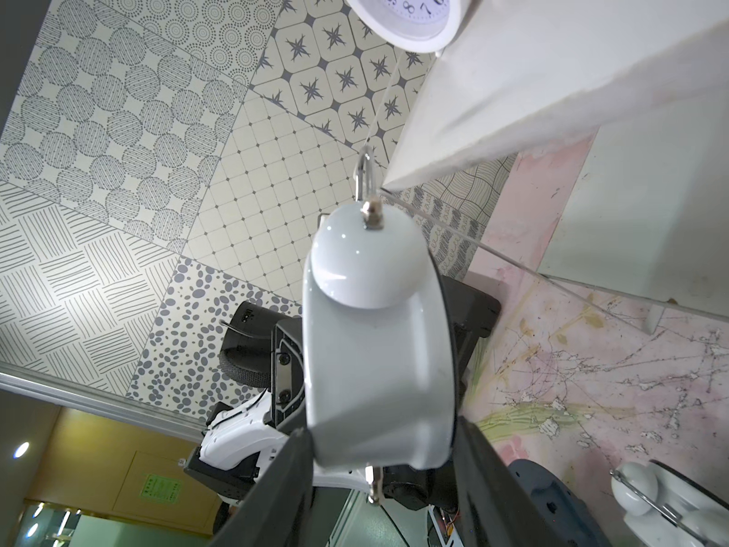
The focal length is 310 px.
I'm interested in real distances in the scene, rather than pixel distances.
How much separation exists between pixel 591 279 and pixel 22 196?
90.4 cm

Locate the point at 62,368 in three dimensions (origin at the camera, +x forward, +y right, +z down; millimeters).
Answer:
(670, -621, 182)

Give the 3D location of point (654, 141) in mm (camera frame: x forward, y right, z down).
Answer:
(221, 222, -94)

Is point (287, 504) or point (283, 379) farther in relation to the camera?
point (283, 379)

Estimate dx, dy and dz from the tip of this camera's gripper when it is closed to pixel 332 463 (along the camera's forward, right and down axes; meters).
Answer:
(0.001, -0.016, 0.006)

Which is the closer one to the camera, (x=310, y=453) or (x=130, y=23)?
(x=310, y=453)

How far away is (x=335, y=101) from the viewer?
66.2cm

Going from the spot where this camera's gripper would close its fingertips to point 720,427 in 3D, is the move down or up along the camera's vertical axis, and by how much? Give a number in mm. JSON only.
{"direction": "down", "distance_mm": 74}

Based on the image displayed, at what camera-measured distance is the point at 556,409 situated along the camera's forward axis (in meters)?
0.390

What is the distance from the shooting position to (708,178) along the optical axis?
0.179 meters

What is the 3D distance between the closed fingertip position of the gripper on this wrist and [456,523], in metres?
0.499

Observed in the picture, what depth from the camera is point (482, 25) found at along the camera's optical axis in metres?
0.143

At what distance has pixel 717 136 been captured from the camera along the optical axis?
0.182 metres

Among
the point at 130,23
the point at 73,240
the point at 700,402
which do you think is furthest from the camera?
the point at 73,240

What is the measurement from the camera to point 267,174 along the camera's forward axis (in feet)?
2.172

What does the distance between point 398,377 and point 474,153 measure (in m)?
0.078

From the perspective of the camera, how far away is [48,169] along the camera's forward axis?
0.599 metres

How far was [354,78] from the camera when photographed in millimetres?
661

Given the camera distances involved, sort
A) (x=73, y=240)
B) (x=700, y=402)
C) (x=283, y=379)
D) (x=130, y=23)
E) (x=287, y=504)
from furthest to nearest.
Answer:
1. (x=73, y=240)
2. (x=130, y=23)
3. (x=700, y=402)
4. (x=283, y=379)
5. (x=287, y=504)

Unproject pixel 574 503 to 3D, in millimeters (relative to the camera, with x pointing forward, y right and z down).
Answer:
(309, 218, 222)

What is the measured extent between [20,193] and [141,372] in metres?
0.385

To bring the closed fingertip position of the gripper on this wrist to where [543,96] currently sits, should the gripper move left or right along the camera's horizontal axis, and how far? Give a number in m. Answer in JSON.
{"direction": "right", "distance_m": 0.038}

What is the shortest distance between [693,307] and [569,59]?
0.184 meters

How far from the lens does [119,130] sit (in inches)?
23.87

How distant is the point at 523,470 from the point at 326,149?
62.3 cm

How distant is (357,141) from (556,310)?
50.4 cm

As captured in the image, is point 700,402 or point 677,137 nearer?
point 677,137
